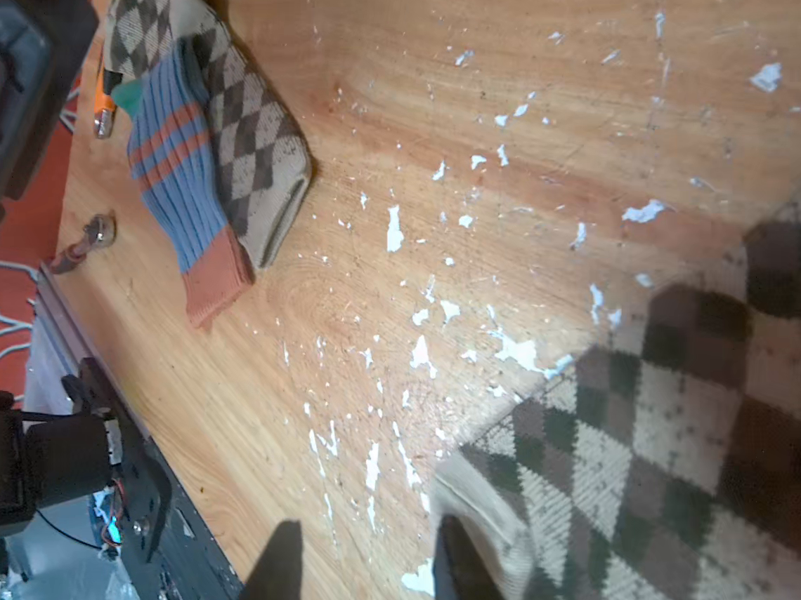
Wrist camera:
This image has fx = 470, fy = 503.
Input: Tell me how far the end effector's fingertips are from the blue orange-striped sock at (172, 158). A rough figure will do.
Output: 0.30 meters
